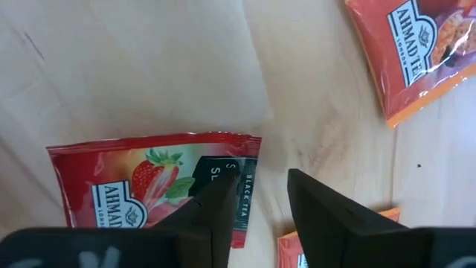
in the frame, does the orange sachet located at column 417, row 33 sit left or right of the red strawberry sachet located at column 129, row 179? Right.
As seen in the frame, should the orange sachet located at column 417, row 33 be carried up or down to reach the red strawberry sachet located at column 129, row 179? Down.
